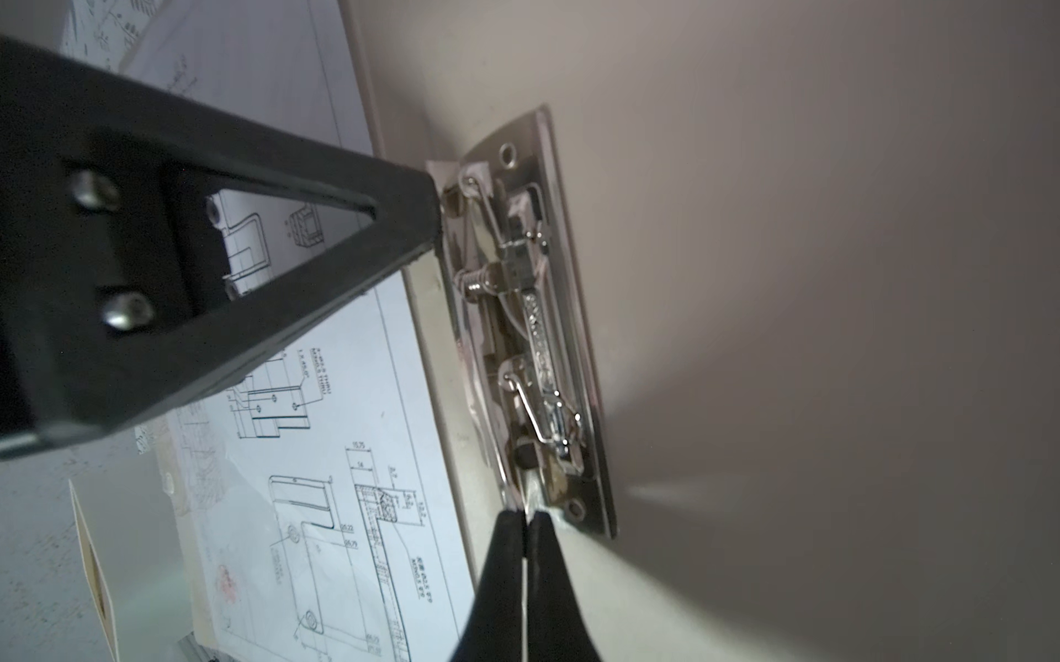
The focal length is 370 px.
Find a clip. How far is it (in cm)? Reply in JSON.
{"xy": [505, 242], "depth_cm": 9.3}
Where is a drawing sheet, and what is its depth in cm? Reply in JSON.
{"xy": [318, 502], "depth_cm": 16.6}
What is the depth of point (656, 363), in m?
0.081
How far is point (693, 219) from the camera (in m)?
0.070
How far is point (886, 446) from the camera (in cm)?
6.2
